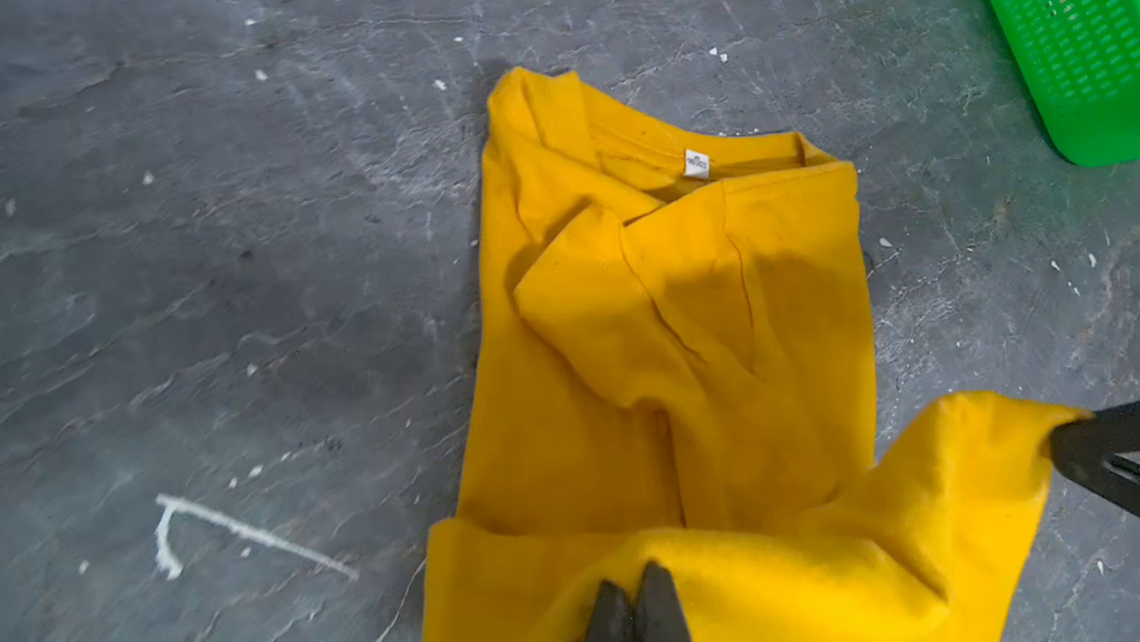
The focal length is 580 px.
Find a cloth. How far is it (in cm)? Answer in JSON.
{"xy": [675, 412], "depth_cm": 25.5}
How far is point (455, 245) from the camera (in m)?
0.255
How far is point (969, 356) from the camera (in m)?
0.357
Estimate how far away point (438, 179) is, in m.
0.260
